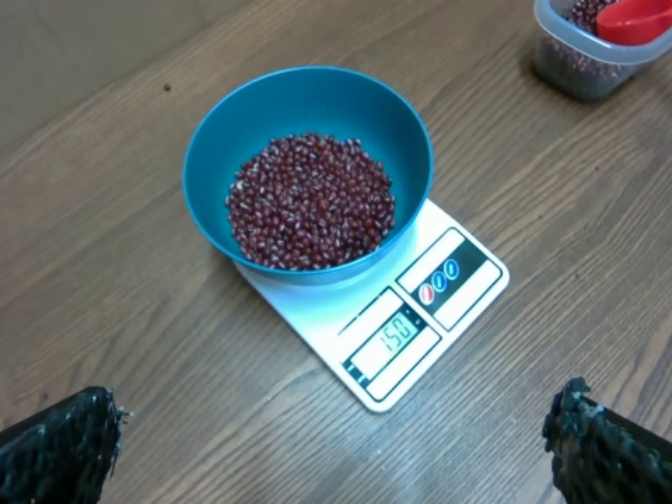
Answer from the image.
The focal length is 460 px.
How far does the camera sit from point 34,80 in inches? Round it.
17 inches
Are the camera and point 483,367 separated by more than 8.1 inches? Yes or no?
yes
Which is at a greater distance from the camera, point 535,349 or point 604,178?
point 604,178
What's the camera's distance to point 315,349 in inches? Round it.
13 inches
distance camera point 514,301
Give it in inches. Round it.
14 inches
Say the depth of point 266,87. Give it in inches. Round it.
13 inches
